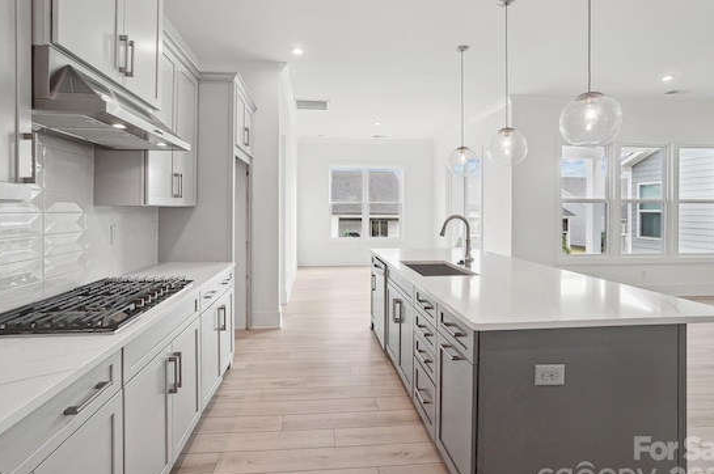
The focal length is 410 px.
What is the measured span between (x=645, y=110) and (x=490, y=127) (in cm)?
229

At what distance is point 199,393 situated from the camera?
2284 mm

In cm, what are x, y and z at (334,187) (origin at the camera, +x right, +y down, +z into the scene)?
(-53, -116, 955)

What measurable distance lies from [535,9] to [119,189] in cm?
347

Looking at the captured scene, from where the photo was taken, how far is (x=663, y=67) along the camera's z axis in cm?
484

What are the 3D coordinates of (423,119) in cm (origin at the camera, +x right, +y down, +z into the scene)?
(122, -215, 745)

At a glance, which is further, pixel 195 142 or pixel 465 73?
pixel 465 73

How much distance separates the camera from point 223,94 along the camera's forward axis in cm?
344

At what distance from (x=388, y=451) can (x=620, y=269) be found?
5.78m

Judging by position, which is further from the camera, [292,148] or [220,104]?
[292,148]

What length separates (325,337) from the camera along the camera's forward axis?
4.19m

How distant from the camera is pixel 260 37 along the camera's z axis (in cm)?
388

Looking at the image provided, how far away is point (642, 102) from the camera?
6.32 metres

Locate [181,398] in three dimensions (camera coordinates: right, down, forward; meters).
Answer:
(-0.85, 0.79, 1.97)

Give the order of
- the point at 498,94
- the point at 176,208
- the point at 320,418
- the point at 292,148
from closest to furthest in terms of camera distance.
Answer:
the point at 320,418, the point at 176,208, the point at 498,94, the point at 292,148

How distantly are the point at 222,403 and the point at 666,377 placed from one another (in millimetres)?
2460

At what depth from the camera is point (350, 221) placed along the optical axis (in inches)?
378

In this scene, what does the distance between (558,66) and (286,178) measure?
378cm

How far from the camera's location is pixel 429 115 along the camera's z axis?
715cm

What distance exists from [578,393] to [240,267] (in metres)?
3.47

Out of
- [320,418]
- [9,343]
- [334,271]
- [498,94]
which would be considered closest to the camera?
[9,343]

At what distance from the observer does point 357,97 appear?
598 cm

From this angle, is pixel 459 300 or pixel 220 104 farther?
pixel 220 104
